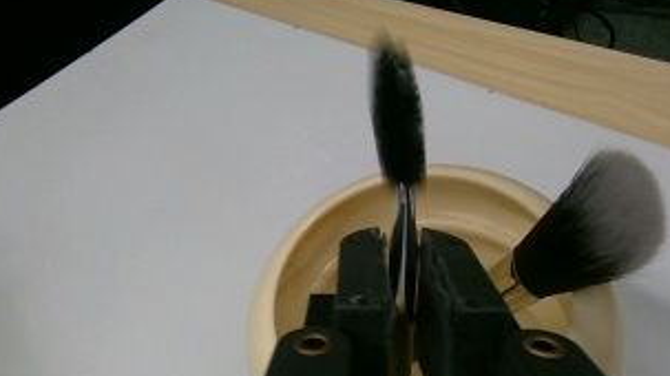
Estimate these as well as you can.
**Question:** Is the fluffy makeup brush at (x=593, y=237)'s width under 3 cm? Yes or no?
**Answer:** yes

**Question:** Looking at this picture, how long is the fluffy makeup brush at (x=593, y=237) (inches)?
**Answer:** approximately 1.4 in

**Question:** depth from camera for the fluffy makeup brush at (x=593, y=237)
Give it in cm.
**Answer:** approximately 9.9 cm

